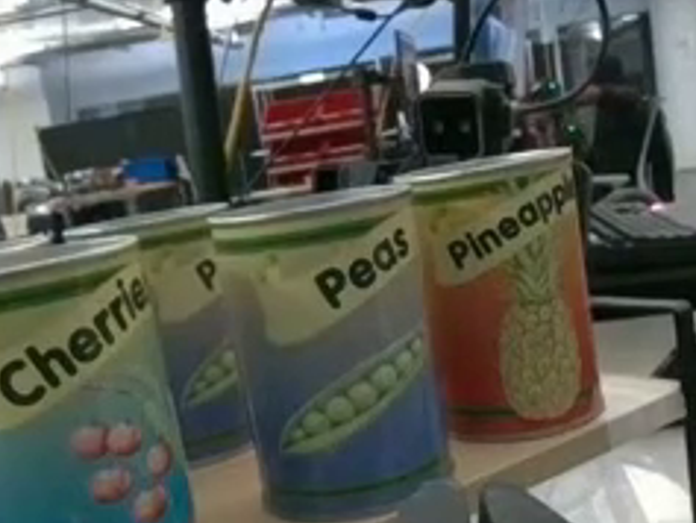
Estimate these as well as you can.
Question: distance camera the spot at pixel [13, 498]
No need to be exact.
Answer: 240 millimetres

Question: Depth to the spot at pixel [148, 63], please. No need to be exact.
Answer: 5138 millimetres

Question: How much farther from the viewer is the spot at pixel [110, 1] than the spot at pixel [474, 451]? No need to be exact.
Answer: 4583 millimetres

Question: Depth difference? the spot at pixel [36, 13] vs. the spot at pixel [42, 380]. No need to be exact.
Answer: 4805 millimetres

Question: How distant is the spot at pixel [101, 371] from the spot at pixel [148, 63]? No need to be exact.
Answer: 5097 millimetres

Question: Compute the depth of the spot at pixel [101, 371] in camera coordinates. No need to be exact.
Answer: 246 millimetres

